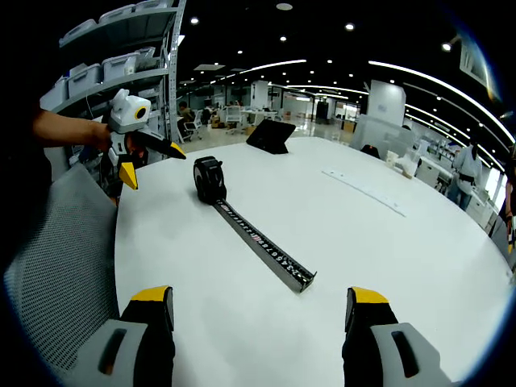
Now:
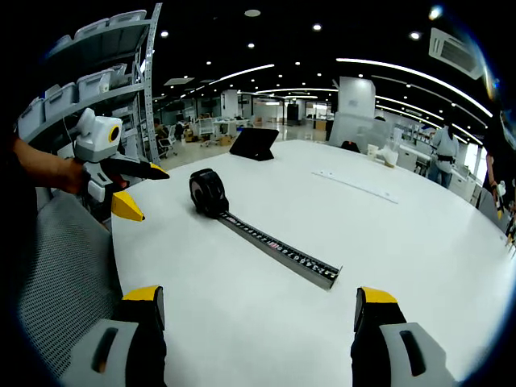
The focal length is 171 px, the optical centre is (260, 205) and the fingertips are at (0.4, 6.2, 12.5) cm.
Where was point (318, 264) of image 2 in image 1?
[294, 264]
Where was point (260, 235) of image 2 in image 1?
[246, 226]
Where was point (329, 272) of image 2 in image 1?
[302, 276]
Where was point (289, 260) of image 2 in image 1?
[267, 256]
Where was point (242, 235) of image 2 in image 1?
[231, 223]
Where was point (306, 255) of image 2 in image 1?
[285, 253]
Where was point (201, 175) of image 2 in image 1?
[202, 162]
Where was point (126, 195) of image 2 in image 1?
[131, 167]
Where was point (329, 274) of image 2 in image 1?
[302, 277]
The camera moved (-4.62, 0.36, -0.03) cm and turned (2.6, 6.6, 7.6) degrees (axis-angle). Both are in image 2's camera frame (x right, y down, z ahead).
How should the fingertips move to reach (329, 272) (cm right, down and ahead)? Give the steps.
Same point in image 1: (302, 276)
Lens distortion: too large to triangulate
Depth ≈ 19.3 cm
Right of the camera ≈ 8.7 cm
Down from the camera ≈ 8.6 cm
From the fingertips = (right, down, depth) - fingertips = (8.7, 8.6, 19.3) - (0.4, 6.2, 12.5) = (8.3, 2.4, 6.8) cm
Is that point where the fingertips would close? no
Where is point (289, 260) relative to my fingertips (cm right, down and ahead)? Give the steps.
Same point in image 1: (267, 256)
Lens distortion: small
With the camera's turn undone = (267, 256) rotated by (-2.6, -6.6, -7.6) degrees = (255, 264)
Shift in x = 255 - 289 = -34 px
Pixels from centre = 255 - 260 = -5 px
Depth = (focal length × move right - pixels from centre × move ahead) / shift = (171 × (-4.62) - (-5) × (-0.03)) / (-34) = (-790.02 - 0.15) / (-34) = -790.17 / (-34) = 23.2 cm
Right of the camera ≈ 4.0 cm
Down from the camera ≈ 7.9 cm
From the fingertips = (right, down, depth) - fingertips = (4.0, 7.9, 23.2) - (0.4, 6.2, 12.5) = (3.6, 1.7, 10.7) cm
Is that point where the fingertips would close? no
